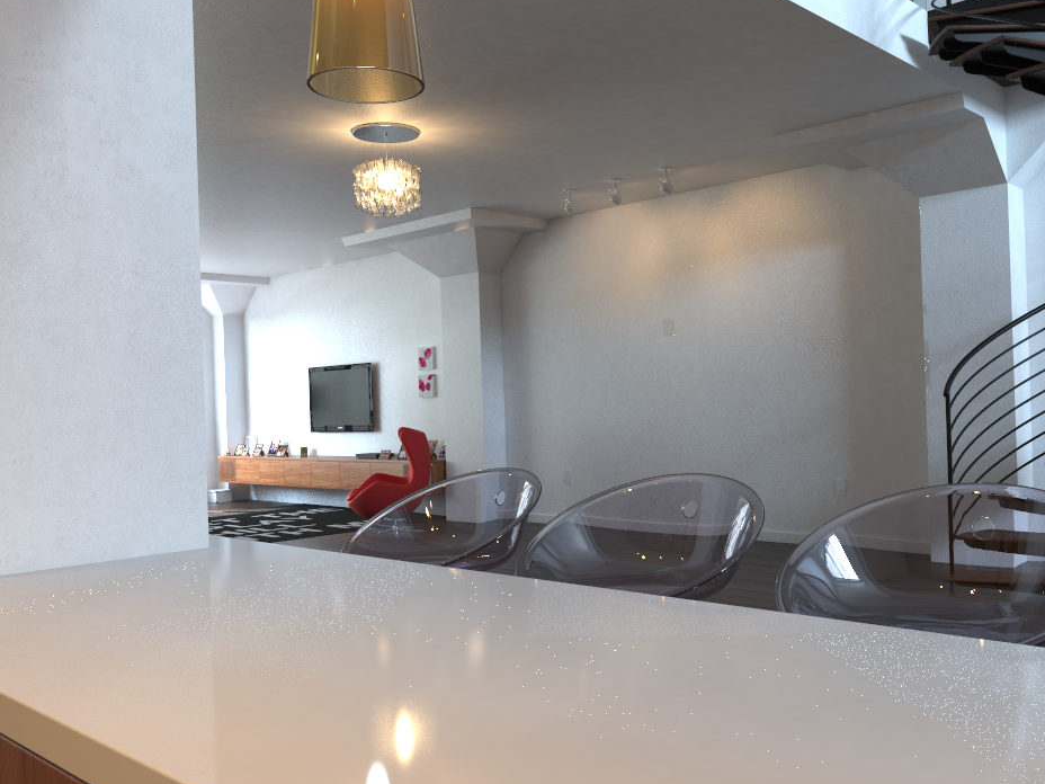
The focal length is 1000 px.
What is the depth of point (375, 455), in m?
11.562
